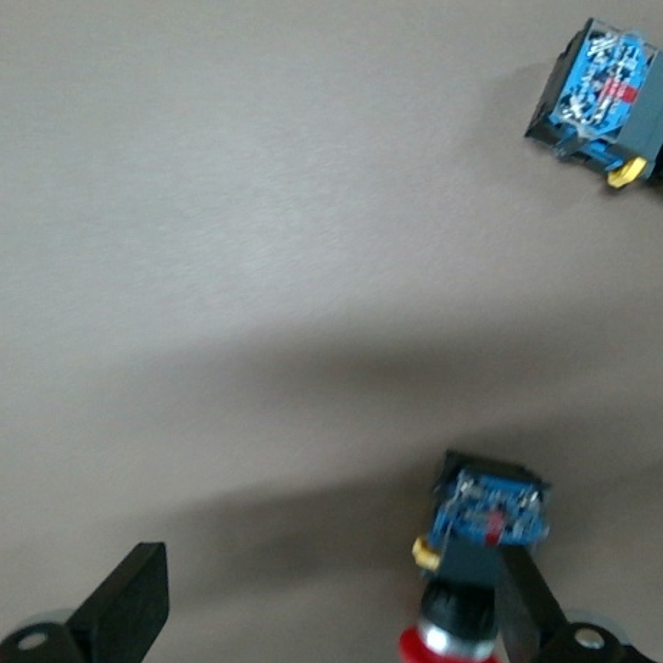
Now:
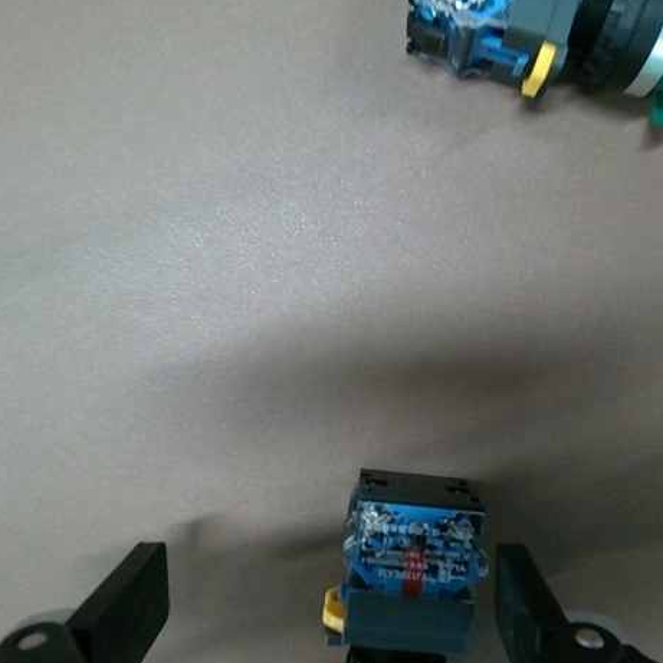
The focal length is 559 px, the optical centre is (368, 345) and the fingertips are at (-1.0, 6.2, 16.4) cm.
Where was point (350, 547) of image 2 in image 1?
[449, 508]
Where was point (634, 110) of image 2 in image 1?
out of view
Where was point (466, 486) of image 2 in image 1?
[527, 469]
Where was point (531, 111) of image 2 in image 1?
[609, 193]
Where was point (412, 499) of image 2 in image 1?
[497, 476]
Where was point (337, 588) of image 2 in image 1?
[426, 537]
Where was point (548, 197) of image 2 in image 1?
[607, 256]
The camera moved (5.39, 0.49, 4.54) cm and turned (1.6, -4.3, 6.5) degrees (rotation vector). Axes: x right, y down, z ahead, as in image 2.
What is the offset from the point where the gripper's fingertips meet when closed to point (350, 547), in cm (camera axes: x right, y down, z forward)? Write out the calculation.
Same point in image 1: (449, 508)
Lens distortion: small
Corrected for the turn = (449, 508) rotated by (-1.6, 4.3, -6.5) degrees = (513, 515)
Parallax in x = 513 - 350 = 163 px
Pixels from centre = 513 - 368 = 145 px
Depth = (focal length * move right - pixels from centre * move ahead) / parallax = (559 * 5.39 - 145 * 4.54) / 163 = (3013.01 - 658.3) / 163 = 2354.71 / 163 = 14.4 cm
Right of the camera = (x - centre x) * depth / focal length = (350 - 368) * 14.4 / 559 = -0.5 cm
Down from the camera = (y - centre y) * depth / focal length = (547 - 345) * 14.4 / 559 = 5.2 cm
From the fingertips = (right, down, depth) - fingertips = (-0.5, 5.2, 14.4) - (-1.0, 6.2, 16.4) = (0.5, -1.0, -2.0) cm
Between the fingers? maybe
